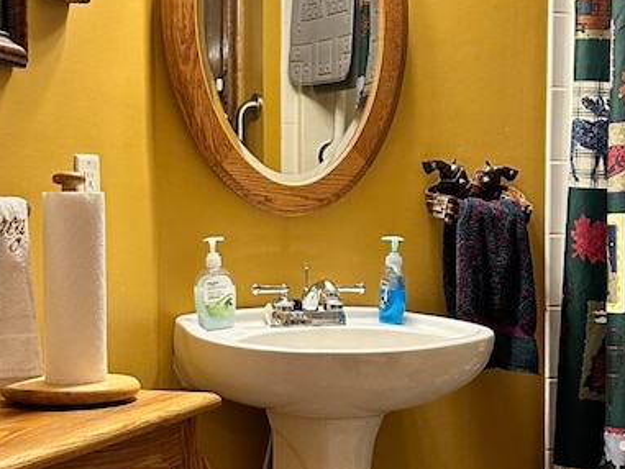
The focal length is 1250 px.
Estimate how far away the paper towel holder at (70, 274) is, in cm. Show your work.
Endpoints: (55, 174), (101, 407)
Physical span ~ 33.0 cm
Span in the image = sqrt((101 - 55)**2 + (407 - 174)**2) = 237 px
Distance from the camera = focal length * physical span / span in the image = 1250 * 33.0 / 237 = 174.1 cm
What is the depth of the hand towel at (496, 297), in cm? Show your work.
Endpoints: (488, 200), (492, 369)
Physical span ~ 32.4 cm
Span in the image = sqrt((492 - 488)**2 + (369 - 200)**2) = 169 px
Distance from the camera = focal length * physical span / span in the image = 1250 * 32.4 / 169 = 239.6 cm
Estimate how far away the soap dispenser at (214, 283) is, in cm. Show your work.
Endpoints: (215, 236), (214, 331)
Physical span ~ 16.8 cm
Span in the image = sqrt((215 - 214)**2 + (331 - 236)**2) = 95 px
Distance from the camera = focal length * physical span / span in the image = 1250 * 16.8 / 95 = 221.1 cm
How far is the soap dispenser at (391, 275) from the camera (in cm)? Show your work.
Endpoints: (393, 236), (392, 325)
Physical span ~ 16.7 cm
Span in the image = sqrt((393 - 392)**2 + (325 - 236)**2) = 89 px
Distance from the camera = focal length * physical span / span in the image = 1250 * 16.7 / 89 = 234.6 cm
